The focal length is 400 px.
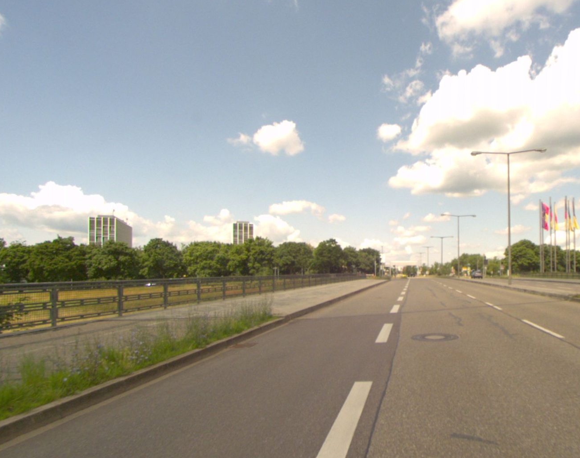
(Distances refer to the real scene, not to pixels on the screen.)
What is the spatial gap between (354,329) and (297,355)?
3.47m

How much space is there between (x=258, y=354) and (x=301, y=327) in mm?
3962

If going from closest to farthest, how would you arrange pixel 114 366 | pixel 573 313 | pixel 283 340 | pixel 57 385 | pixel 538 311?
pixel 57 385, pixel 114 366, pixel 283 340, pixel 573 313, pixel 538 311

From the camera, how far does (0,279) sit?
12643mm

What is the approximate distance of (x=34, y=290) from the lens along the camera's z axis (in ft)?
35.2

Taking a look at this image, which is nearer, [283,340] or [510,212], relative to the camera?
[283,340]

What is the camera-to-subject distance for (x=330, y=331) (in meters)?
11.0

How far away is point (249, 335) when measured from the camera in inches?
403

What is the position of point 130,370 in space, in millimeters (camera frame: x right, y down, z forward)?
(-2298, 2188, 6776)

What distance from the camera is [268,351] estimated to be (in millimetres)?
8786

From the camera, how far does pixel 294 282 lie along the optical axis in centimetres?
2944

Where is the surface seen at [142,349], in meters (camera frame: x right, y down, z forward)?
(-2.32, 2.03, 7.35)

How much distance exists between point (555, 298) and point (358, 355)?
538 inches

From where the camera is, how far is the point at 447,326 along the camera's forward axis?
33.0 feet

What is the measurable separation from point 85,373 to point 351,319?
862cm

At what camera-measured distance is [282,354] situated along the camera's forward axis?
8.37 m

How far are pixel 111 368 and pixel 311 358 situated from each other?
3152mm

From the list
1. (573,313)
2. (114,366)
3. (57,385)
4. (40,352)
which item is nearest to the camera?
(57,385)

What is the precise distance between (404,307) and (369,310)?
1.52 meters

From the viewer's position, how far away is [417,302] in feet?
60.1

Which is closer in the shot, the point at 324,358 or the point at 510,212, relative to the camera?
the point at 324,358

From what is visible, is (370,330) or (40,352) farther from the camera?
(370,330)

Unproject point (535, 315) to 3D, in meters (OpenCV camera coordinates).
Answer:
(7.65, 2.65, 11.06)
